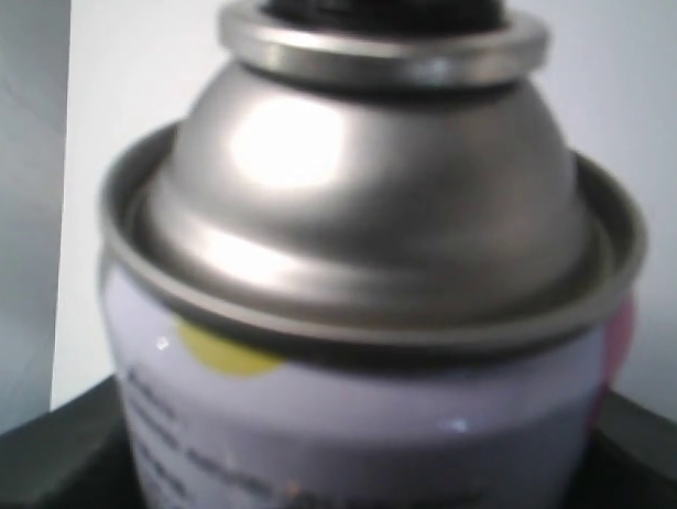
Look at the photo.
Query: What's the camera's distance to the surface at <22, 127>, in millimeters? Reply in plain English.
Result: The z-distance from the camera to the surface at <22, 127> is 453mm.
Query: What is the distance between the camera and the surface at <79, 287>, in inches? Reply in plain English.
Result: Seen from the camera, the surface at <79, 287> lies at a depth of 15.1in.
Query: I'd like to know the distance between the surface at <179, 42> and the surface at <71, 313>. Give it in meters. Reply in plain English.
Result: The direct distance between the surface at <179, 42> and the surface at <71, 313> works out to 0.234m.
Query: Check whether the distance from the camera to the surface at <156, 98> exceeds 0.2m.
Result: yes
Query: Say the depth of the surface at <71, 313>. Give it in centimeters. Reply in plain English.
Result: The camera sees the surface at <71, 313> at a depth of 39.8cm.
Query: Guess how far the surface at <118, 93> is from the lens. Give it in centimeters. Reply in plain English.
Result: Measured from the camera, the surface at <118, 93> is 30.9cm away.
